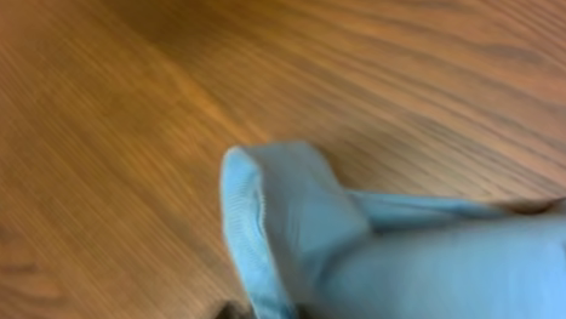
In this picture, how far from the camera is the spot at (79, 5)? Tell me briefly. Depth: 264 mm.
Where along the depth axis is the spot at (80, 103), counting from the camera? Tell me briefly. Approximately 255 mm.
How far is the spot at (79, 5) from the spot at (445, 155)? Tell me briefly. About 252 mm apart.
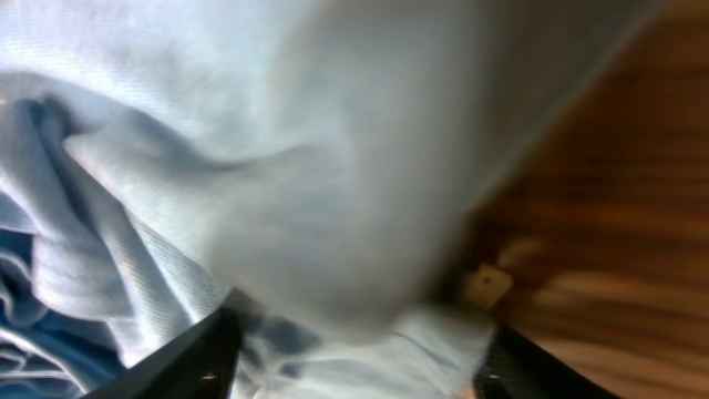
In this picture, how far from the camera is the spot at (420, 27)? Tell me briefly. Depth: 61 mm.
Where along the depth axis is the spot at (440, 207), counting from the camera? Tell me briefly. Approximately 75 mm.
How far is the spot at (455, 334) from the spot at (291, 313)? Tell me briefly. About 40 mm apart.
